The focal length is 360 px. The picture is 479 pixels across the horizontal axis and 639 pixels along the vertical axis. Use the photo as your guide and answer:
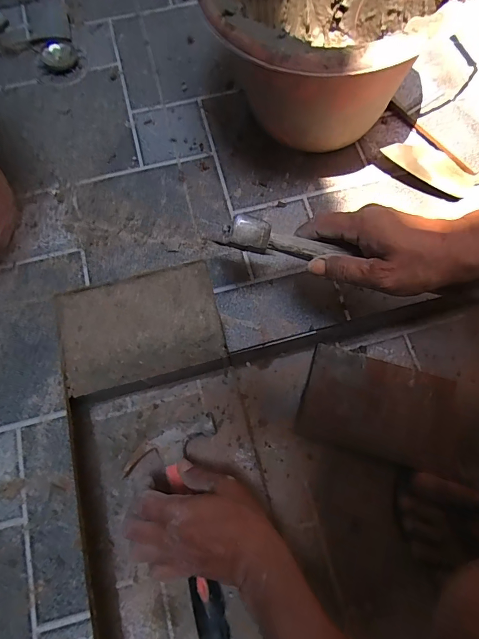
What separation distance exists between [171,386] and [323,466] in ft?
0.750

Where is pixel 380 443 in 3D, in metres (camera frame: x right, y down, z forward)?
(0.182, 0.160, 0.460)

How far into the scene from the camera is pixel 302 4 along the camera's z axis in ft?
1.625

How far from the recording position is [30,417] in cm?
41.1

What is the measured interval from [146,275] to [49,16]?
1.563 feet

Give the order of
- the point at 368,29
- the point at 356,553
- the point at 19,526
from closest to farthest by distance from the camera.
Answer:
the point at 19,526 → the point at 356,553 → the point at 368,29

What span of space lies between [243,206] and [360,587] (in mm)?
495

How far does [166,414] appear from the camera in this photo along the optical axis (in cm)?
48.7

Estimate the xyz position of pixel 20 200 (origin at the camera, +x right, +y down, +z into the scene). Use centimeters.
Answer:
(-30.2, -16.4, 49.5)

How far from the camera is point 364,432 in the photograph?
1.524 ft

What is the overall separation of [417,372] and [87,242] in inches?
18.65

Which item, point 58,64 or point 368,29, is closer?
point 368,29

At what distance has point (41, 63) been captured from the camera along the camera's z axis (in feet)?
1.828

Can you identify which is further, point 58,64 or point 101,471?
point 58,64

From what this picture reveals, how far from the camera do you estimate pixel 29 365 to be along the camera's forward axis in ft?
1.398

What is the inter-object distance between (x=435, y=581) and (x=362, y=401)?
0.696 ft

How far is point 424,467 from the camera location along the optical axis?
1.462 feet

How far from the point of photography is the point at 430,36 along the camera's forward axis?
312 mm

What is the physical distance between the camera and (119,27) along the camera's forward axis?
1.910ft

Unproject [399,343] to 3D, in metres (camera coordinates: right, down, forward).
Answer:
(0.230, 0.034, 0.513)

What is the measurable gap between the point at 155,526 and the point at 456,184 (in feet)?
1.790

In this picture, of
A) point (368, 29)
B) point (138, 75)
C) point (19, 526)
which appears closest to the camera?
point (19, 526)
